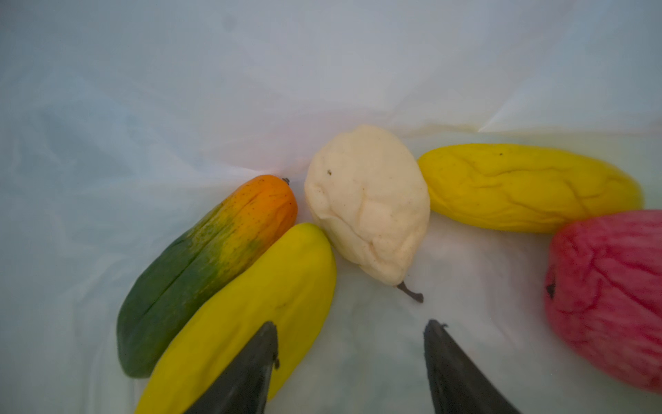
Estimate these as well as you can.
> Which way and how far, on each of its three axes, should the hand travel to reach the yellow fruit @ [511, 187]? Answer in m.
right: 0.089, up: 0.037 and forward: 0.053
